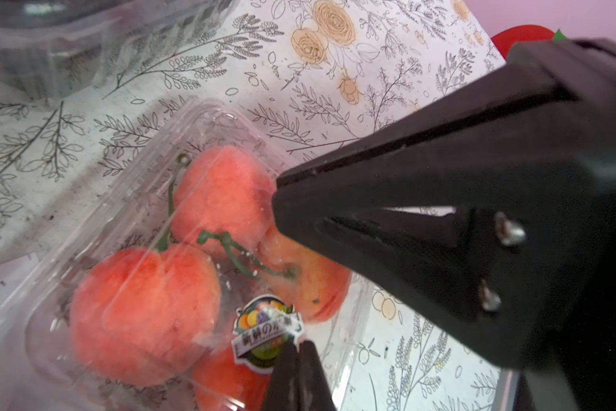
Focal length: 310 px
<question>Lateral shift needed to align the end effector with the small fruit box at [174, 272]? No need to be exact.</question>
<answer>It's 4 cm left.</answer>
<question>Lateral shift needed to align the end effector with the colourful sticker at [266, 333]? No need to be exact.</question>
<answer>It's 1 cm left.</answer>
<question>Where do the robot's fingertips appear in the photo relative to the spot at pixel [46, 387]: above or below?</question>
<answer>In the photo, the robot's fingertips are above the spot at pixel [46, 387].</answer>
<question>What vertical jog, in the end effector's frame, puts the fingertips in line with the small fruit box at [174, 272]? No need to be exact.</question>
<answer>2 cm up in the tool frame.</answer>
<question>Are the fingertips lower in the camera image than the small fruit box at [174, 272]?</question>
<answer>Yes.</answer>
